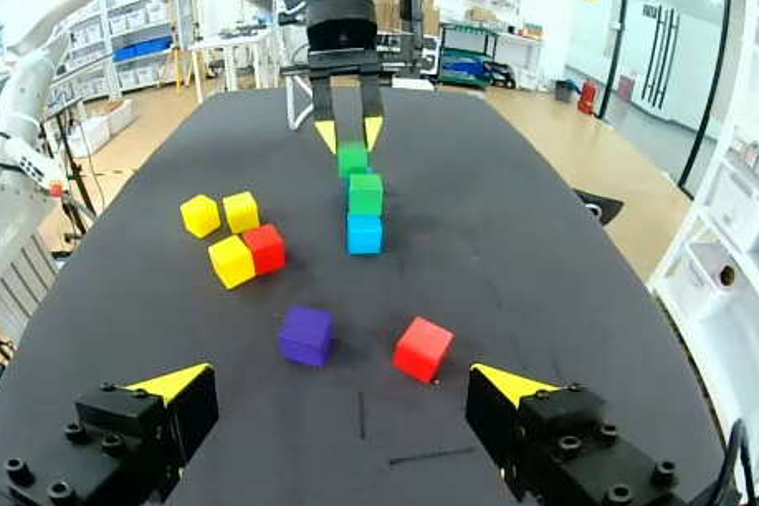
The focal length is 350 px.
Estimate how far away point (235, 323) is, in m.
0.267
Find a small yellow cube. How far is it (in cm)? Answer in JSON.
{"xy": [199, 210], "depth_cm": 33.8}
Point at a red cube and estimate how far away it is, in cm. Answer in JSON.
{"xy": [422, 349], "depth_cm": 22.0}
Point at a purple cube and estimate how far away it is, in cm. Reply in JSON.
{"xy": [305, 338], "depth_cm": 22.7}
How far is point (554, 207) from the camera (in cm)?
40.0
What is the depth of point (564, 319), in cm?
26.6
